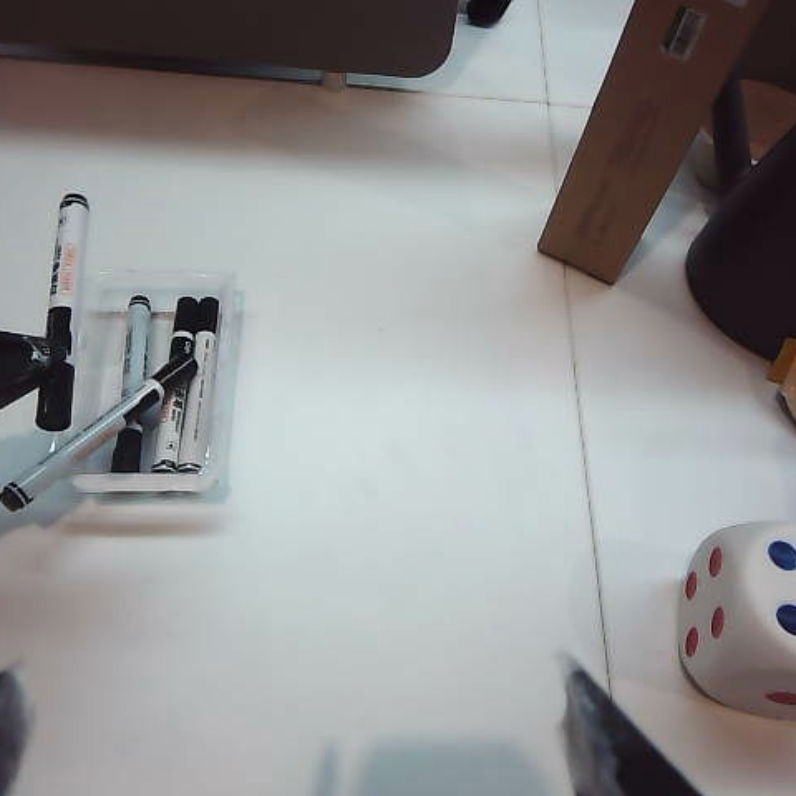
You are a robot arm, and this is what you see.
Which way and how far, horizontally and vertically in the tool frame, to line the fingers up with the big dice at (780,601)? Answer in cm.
Move 20.8 centimetres to the right and 19.6 centimetres down.

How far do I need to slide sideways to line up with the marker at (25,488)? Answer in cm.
Around 18.1 centimetres to the left.

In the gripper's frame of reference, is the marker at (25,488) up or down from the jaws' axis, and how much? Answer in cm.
For the arm to point straight at the marker at (25,488), its up/down shift in the tool frame is 18.0 centimetres down.

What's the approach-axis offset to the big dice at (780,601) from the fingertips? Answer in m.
It's 0.204 metres.

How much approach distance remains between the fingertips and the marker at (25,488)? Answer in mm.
The marker at (25,488): 263 millimetres.

